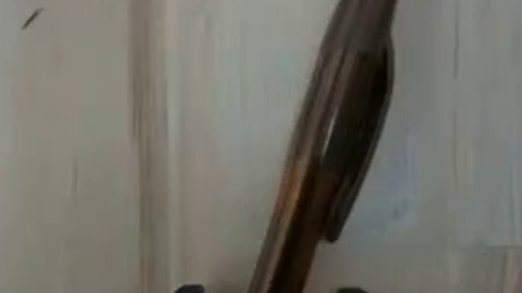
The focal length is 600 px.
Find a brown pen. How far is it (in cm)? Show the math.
Pixel: (348, 92)
Edges: (273, 214), (337, 234)
Size in pixels = √((337 - 273)² + (234 - 214)²) = 67 px
True size ≈ 1.2 cm
Distance = focal length · true size / size in pixels = 600 · 1.2 / 67 = 10.7 cm
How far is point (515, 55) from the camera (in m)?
0.108
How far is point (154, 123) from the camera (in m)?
0.110
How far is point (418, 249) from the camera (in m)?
0.107
